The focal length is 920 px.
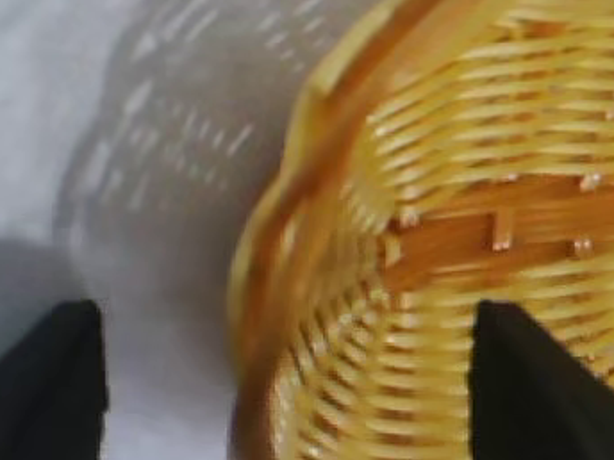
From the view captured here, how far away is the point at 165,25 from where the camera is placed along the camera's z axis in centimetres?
11.5

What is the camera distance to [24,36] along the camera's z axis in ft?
0.344

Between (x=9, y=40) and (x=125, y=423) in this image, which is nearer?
(x=9, y=40)

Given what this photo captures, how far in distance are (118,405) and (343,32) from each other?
61mm

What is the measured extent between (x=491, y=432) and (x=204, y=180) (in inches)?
1.93

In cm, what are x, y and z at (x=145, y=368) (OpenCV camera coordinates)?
(-2.2, 1.9, 12.7)

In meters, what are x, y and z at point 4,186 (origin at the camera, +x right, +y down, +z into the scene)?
(-0.036, -0.005, 0.108)

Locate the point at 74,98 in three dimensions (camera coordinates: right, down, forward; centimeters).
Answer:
(-2.8, -1.6, 11.1)

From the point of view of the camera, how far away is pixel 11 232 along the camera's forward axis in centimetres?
11.0

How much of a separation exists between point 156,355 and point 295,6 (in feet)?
0.170

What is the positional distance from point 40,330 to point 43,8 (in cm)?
3.8

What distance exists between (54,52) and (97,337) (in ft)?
0.115

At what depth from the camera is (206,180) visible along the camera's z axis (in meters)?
0.125

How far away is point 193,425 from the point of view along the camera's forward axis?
0.134 m

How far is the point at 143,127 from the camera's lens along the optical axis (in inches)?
4.61

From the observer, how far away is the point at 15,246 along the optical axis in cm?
11.1

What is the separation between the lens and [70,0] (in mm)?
107

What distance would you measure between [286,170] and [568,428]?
0.176 ft

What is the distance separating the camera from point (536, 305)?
5.94 inches
